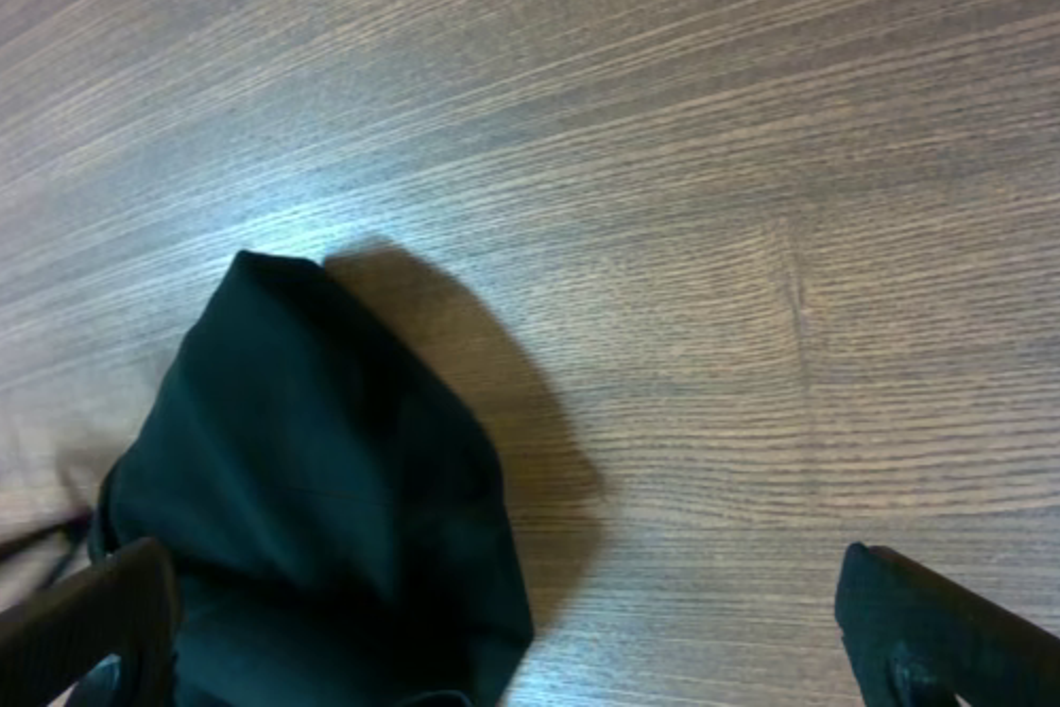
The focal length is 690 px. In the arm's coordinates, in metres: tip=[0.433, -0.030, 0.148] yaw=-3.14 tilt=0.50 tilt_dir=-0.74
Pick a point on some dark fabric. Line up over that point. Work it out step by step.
Dark fabric: at (304, 474)
Where the gripper would land: (694, 384)
Gap right in the image ≈ -0.131 m
Gap up in the image ≈ -0.036 m
Image right, in the arm's axes = (cos(yaw), sin(yaw)) = (cos(-3.14), sin(-3.14)) = (-1.000, -0.002)
Image up, in the arm's axes = (-sin(yaw), cos(yaw)) = (0.002, -1.000)
Move = gap right * image right + gap up * image up = -0.131 * (-1.000, -0.002) + (-0.036) * (0.002, -1.000) = (0.131, 0.036) m
Goal = tip + move = (0.433, -0.030) + (0.131, 0.036) = (0.564, 0.006) m
Distance to move = sqrt(0.131^2 + 0.036^2) = 0.136 m
Already lined up (within 0.02 m)? 0.136 >= 0.02, so no
